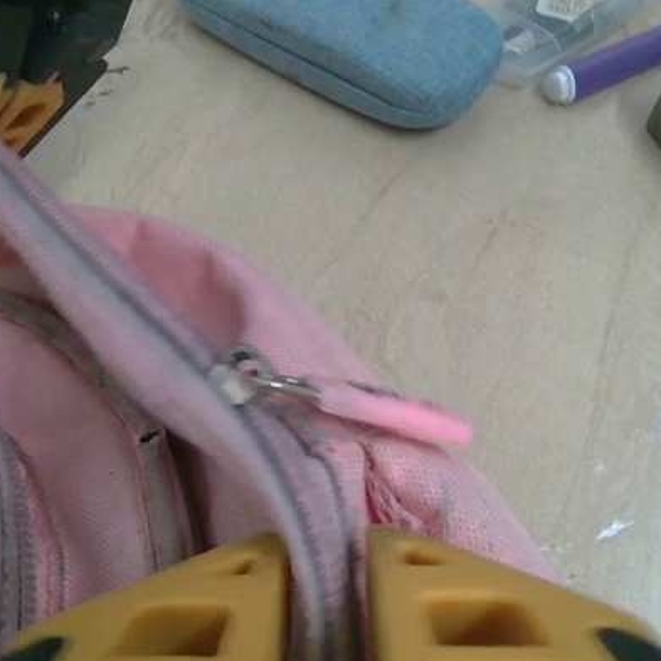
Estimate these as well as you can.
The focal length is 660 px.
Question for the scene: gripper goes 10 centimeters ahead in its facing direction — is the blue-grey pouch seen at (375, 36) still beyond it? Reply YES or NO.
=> YES.
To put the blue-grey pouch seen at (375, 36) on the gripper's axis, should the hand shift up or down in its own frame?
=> Up.
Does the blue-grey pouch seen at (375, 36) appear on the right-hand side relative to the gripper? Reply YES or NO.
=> YES.
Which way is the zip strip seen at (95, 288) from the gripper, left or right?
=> Left.
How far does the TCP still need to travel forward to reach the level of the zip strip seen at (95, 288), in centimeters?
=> Roughly 3 centimeters.
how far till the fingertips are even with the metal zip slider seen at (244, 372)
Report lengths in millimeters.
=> Roughly 18 millimeters.
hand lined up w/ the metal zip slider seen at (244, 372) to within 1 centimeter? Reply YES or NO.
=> NO.
